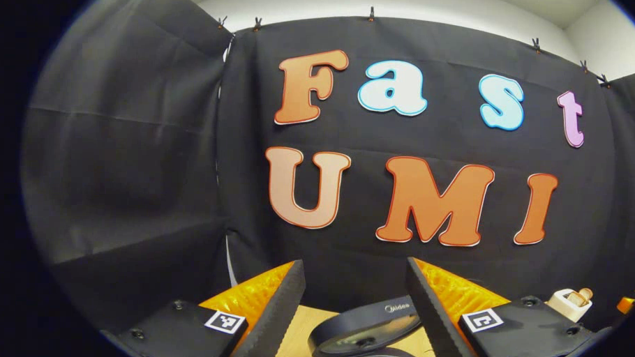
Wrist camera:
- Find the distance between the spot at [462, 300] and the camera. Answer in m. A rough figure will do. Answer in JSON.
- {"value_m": 0.08}
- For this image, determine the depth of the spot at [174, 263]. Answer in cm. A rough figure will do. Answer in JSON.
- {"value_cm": 63}
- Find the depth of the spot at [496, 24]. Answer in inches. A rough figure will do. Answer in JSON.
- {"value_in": 20}
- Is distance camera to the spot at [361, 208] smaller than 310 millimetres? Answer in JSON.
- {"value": false}
